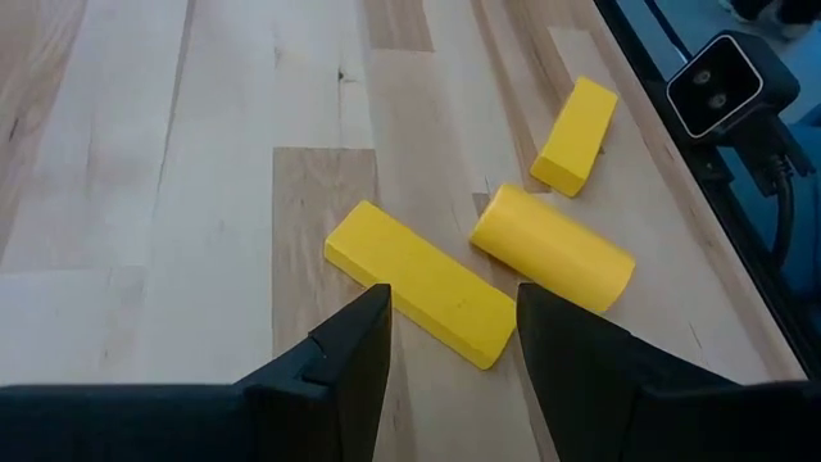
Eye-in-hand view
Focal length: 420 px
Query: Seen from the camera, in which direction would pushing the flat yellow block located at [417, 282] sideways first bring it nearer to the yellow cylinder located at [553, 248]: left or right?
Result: right
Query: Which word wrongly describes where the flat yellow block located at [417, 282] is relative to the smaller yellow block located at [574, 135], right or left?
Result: right
